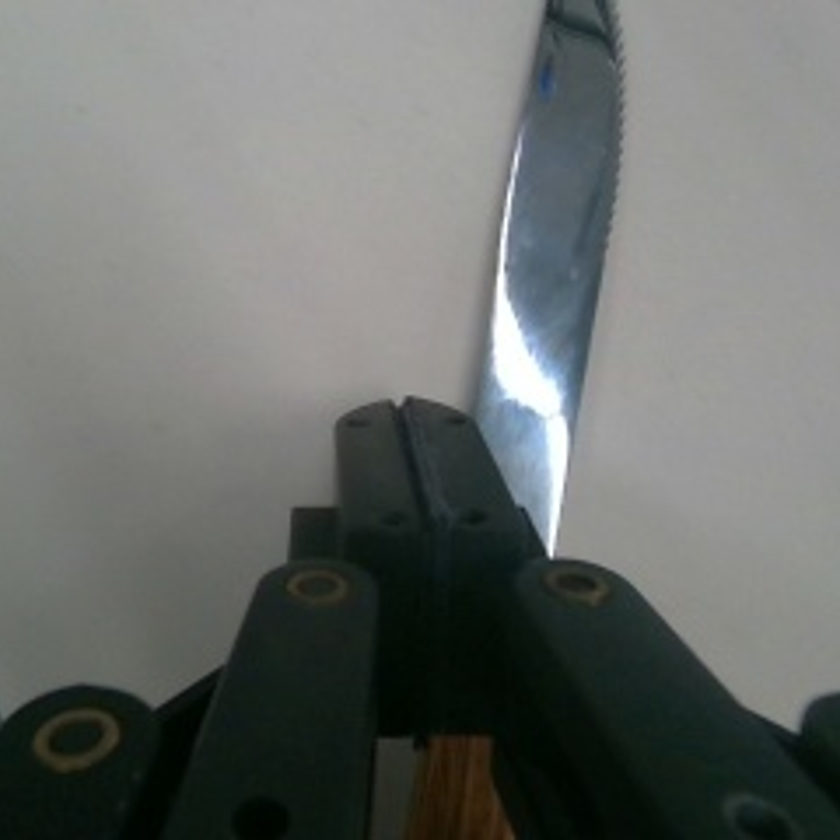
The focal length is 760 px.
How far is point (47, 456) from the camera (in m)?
0.12
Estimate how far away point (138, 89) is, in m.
0.12
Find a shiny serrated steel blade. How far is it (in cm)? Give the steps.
Pixel: (561, 176)
Edge pixels: (499, 262), (599, 279)
Apparent span = sqrt((599 - 499)^2 + (279 - 262)^2) = 101 px
True span: about 1.5 cm
Depth = focal length * true span / apparent span = 760 * 1.5 / 101 = 11.3 cm
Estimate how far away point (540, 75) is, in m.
0.12
